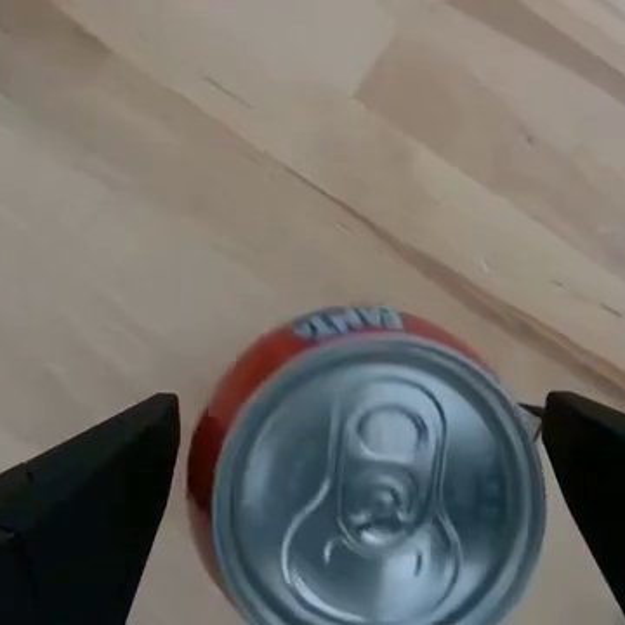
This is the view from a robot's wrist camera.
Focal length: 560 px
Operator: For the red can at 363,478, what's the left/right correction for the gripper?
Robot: left: 4 millimeters
